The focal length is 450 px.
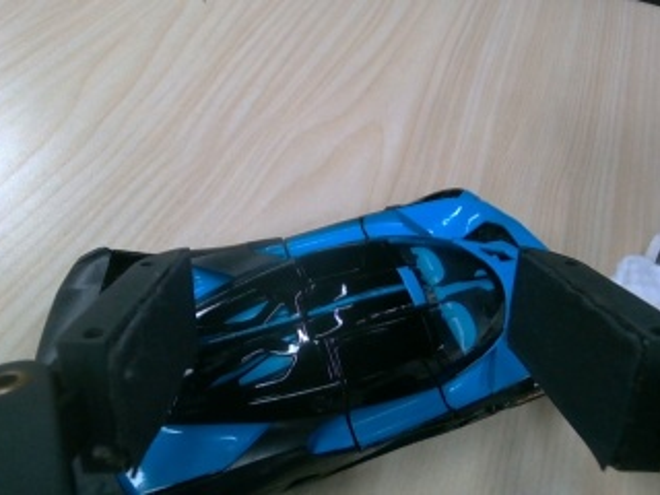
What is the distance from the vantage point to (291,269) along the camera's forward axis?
11.9 centimetres

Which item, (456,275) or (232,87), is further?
(232,87)

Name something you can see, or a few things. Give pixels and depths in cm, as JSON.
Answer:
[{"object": "car", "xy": [347, 341], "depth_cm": 10.7}]

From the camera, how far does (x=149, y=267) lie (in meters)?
0.084

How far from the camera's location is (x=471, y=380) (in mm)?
116

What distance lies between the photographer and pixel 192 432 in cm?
9.9

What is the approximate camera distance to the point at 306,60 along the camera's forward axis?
0.725ft

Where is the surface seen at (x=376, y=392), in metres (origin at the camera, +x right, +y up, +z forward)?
(0.011, -0.035, 0.108)

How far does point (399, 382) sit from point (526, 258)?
0.137 feet

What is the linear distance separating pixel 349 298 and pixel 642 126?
0.633ft

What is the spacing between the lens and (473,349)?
0.120 m

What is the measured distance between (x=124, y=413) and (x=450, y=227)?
108 millimetres

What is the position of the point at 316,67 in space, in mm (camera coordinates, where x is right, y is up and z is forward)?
(-7, 89, 219)

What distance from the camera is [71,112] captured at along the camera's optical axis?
18.6 cm

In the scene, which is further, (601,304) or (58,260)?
(58,260)

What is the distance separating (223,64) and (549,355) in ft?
0.629

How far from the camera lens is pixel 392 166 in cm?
18.8

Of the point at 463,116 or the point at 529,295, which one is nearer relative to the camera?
the point at 529,295
